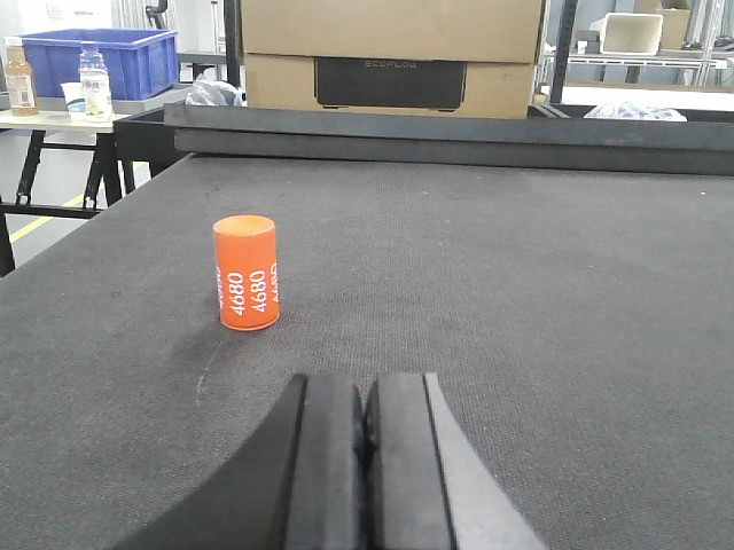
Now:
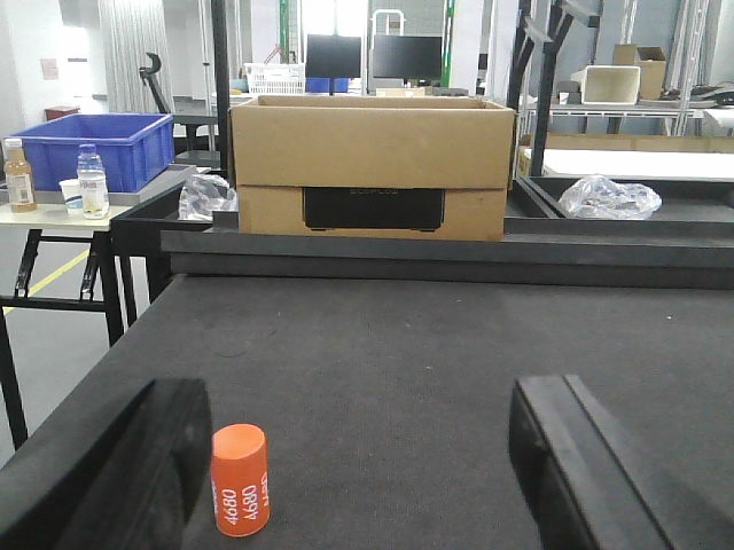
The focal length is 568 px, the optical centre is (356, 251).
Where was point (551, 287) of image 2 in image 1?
[575, 170]
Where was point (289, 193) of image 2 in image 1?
[300, 64]
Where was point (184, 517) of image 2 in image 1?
on the gripper
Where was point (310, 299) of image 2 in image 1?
[321, 173]
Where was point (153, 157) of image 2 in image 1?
[157, 72]
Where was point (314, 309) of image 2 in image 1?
[326, 181]
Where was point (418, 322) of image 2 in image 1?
[435, 191]
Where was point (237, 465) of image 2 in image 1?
[244, 244]
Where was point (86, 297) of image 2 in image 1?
[90, 205]
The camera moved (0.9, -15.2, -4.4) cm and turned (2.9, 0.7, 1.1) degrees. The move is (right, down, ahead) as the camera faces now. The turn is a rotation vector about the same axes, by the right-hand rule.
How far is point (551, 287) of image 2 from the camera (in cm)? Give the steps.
In image 1: (575, 170)
Lens distortion: small
Corrected for the turn = (575, 170) rotated by (-2.9, -0.7, -1.1) degrees = (564, 195)
Parallax in y = 195 - 287 = -92 px
Pixels from centre = 195 - 251 = -56 px
Depth = (focal length · move down - pixels from centre · move ahead) / parallax = (568 · (-15.2) - (-56) · (-4.4)) / (-92) = (-8633.6 - 246.4) / (-92) = -8880 / (-92) = 96.5 cm
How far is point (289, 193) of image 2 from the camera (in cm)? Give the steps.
In image 1: (300, 64)
Lens distortion: small
Corrected for the turn = (300, 64) rotated by (-2.9, -0.7, -1.1) degrees = (291, 96)
Parallax in y = 96 - 193 = -97 px
Pixels from centre = 96 - 251 = -155 px
Depth = (focal length · move down - pixels from centre · move ahead) / parallax = (568 · (-15.2) - (-155) · (-4.4)) / (-97) = (-8633.6 - 682) / (-97) = -9315.6 / (-97) = 96.0 cm
